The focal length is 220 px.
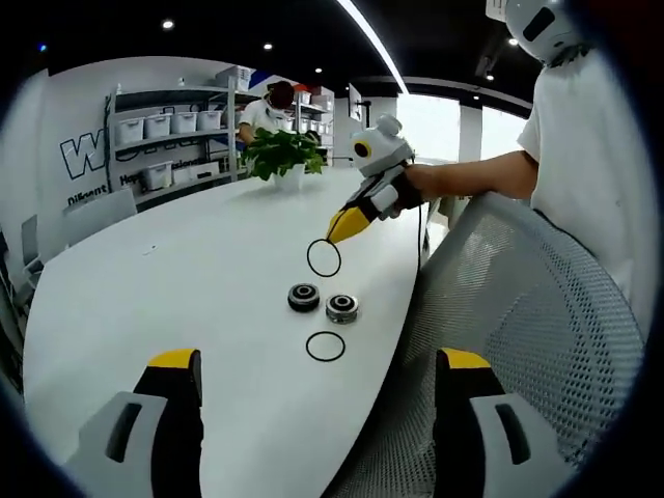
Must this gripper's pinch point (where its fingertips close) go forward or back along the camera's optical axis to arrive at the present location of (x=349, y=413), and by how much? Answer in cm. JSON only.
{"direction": "forward", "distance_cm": 4.4}

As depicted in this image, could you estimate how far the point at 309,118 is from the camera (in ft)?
13.546

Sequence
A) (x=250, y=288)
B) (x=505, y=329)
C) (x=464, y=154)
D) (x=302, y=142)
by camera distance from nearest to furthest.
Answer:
(x=505, y=329)
(x=250, y=288)
(x=302, y=142)
(x=464, y=154)

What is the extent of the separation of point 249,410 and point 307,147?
93.4 centimetres

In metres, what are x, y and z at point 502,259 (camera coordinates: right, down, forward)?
(0.191, 0.007, 0.183)

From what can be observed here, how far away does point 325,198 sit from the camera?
0.835m

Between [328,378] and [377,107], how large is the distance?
649.9cm

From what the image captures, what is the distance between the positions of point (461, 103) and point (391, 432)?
651.7 cm

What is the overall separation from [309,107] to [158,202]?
3127mm

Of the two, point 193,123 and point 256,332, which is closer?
point 256,332

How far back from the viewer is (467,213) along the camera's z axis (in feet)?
1.012

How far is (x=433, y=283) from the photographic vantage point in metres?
0.318

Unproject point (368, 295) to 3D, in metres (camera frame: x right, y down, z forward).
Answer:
(0.061, 0.062, 0.319)

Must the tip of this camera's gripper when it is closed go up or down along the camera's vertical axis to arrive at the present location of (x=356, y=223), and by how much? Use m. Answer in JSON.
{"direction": "up", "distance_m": 0.092}

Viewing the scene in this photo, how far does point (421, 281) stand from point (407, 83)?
19.655 ft

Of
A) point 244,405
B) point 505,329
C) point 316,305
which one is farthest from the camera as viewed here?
point 316,305

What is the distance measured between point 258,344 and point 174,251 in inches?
14.38

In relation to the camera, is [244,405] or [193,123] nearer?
[244,405]

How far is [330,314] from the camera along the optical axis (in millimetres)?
269

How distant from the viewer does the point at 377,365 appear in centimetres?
20.8

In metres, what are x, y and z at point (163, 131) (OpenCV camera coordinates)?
(-1.617, -1.201, 1.447)

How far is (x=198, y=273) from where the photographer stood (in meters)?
0.356

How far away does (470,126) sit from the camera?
408.2 centimetres

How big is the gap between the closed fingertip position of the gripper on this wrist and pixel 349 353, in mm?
123

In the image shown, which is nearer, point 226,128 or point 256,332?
point 256,332

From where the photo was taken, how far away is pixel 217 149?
2.570 meters

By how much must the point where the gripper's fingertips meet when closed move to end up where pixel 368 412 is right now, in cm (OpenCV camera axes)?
(3.4, 8.7, 4.5)
